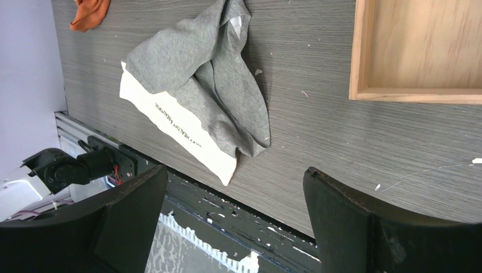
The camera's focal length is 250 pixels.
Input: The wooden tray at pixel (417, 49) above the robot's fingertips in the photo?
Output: Yes.
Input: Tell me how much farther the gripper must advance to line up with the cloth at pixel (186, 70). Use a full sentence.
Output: Along the tool axis, the cloth at pixel (186, 70) sits beyond the tool tip by 21.5 cm.
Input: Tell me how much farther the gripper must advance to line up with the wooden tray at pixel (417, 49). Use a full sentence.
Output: Along the tool axis, the wooden tray at pixel (417, 49) sits beyond the tool tip by 10.7 cm.
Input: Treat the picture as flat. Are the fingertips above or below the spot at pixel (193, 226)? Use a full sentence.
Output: The fingertips appear above the spot at pixel (193, 226) in the picture.
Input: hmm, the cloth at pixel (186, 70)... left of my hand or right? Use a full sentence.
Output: The cloth at pixel (186, 70) is positioned to the gripper's left.
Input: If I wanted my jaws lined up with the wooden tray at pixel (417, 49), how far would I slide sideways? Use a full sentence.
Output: The off-center distance of the wooden tray at pixel (417, 49) from the gripper centerline is 15.5 cm to the right.
